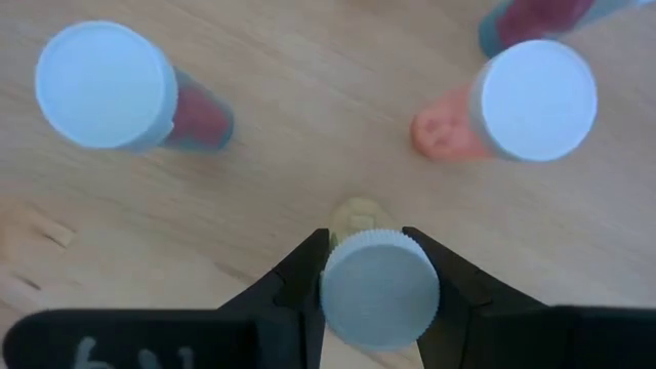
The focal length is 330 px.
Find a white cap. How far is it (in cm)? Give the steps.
Position in the image: (378, 289)
Endpoints: (320, 290), (439, 290)
Size in pixels = 439 - 320 = 119 px
Physical size ≈ 2.6 cm
Depth = focal length * physical size / size in pixels = 330 * 2.6 / 119 = 7.2 cm
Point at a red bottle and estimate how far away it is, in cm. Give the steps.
Position in the image: (103, 84)
Endpoints: (92, 148), (166, 57)
Size in pixels = sqrt((166 - 92)^2 + (148 - 57)^2) = 117 px
Physical size ≈ 2.5 cm
Depth = focal length * physical size / size in pixels = 330 * 2.5 / 117 = 7.1 cm
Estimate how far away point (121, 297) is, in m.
0.181
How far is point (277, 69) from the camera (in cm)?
13.2
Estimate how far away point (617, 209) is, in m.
0.137
